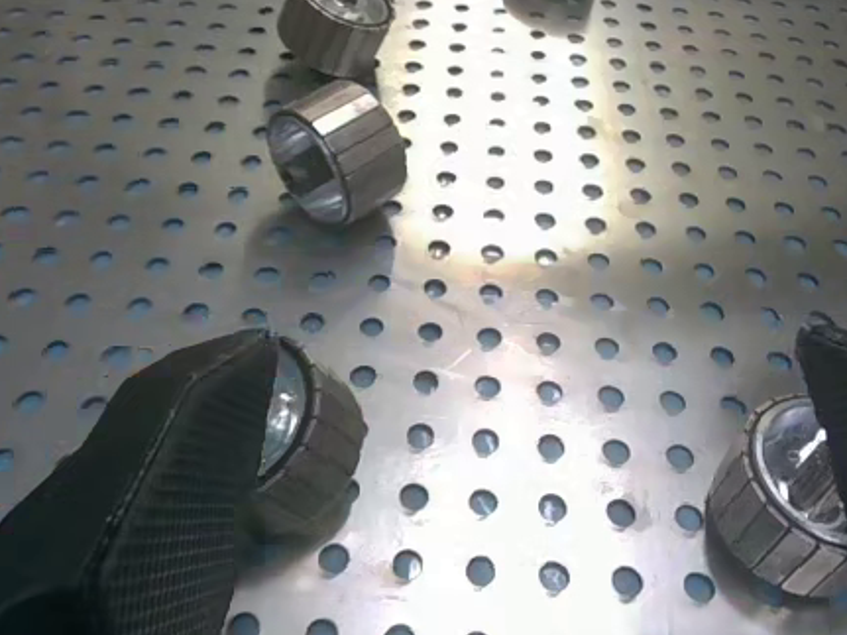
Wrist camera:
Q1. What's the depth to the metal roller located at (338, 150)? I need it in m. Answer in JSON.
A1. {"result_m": 0.189}

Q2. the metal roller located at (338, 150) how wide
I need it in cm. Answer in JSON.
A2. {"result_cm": 3.2}

